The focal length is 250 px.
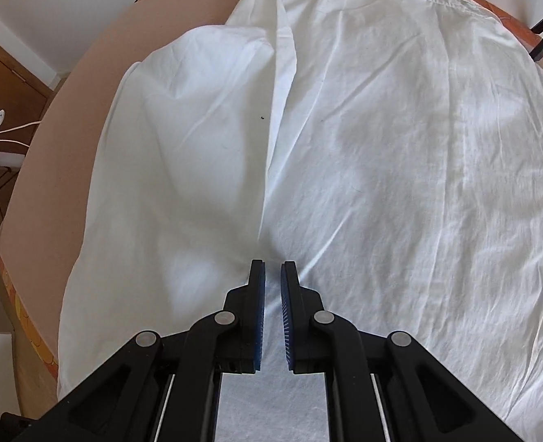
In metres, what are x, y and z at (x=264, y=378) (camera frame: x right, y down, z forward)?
(-0.003, 0.079, 0.108)

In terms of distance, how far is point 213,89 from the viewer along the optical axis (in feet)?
0.439

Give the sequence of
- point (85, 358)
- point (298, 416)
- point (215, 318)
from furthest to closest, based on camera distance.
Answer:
point (85, 358) → point (298, 416) → point (215, 318)

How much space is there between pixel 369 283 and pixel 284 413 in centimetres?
8.1

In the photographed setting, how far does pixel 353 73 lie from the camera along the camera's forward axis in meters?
0.136

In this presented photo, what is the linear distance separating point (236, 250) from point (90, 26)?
87.4cm

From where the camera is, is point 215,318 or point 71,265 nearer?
point 215,318

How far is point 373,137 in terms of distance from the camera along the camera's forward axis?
0.412ft

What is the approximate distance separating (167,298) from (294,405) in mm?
88

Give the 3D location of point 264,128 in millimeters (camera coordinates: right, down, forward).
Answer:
(-4, -49, 129)

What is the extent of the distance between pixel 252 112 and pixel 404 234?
10.4 cm

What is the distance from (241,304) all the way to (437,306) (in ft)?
0.310

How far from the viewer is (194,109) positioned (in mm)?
135

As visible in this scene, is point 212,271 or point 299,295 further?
point 212,271

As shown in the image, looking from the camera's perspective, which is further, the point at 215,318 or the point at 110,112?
the point at 110,112

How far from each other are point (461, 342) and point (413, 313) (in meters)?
0.038

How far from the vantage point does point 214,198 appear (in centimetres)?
12.8

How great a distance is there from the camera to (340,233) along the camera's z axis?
0.389ft

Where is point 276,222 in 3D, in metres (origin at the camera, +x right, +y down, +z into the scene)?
(0.002, 0.001, 0.123)

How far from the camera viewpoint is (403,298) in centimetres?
10.5

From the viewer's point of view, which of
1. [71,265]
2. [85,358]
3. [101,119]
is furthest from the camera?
[101,119]

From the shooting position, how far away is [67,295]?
14.2 centimetres

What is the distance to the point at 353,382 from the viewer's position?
51 mm
